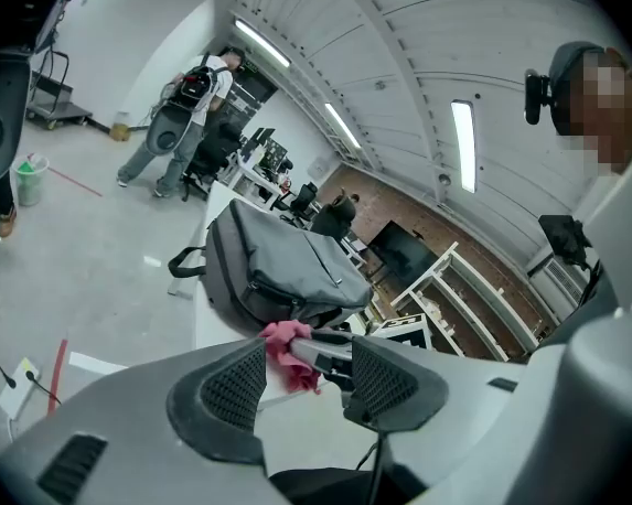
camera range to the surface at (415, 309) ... 260.9 cm
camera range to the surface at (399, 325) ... 18.2 cm
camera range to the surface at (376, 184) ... 425.1 cm
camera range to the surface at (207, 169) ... 160.2 cm
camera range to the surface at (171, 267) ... 23.8 cm
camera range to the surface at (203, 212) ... 180.0 cm
